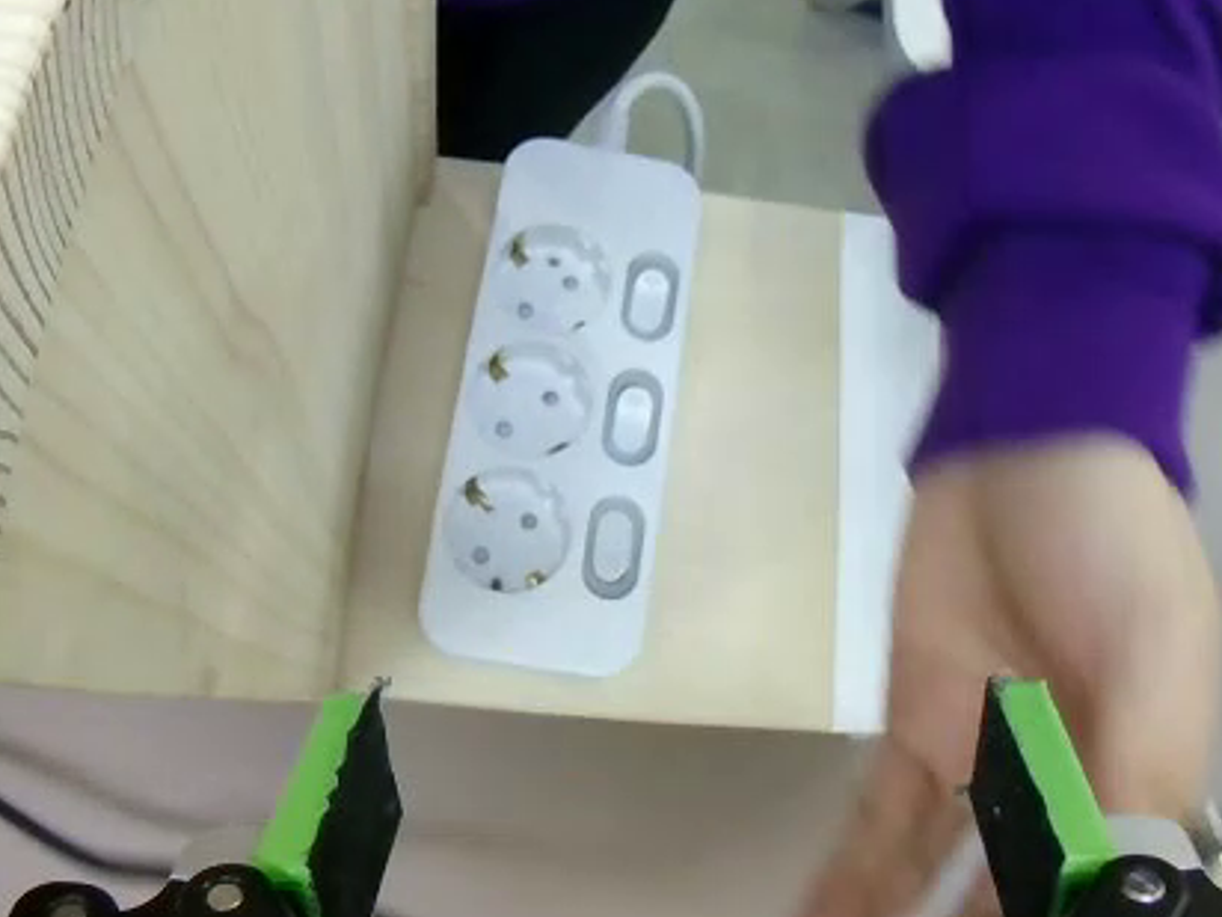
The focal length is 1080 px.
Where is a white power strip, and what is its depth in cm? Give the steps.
Location: (547, 526)
Edge pixels: (461, 390), (675, 426)
Size in pixels = √((675 - 461)² + (426 - 390)²) = 217 px
Physical size ≈ 7.0 cm
Depth = focal length · physical size / size in pixels = 1080 · 7.0 / 217 = 34.8 cm
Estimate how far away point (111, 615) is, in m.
0.120
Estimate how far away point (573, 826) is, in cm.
38.4
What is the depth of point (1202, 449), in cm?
155.2
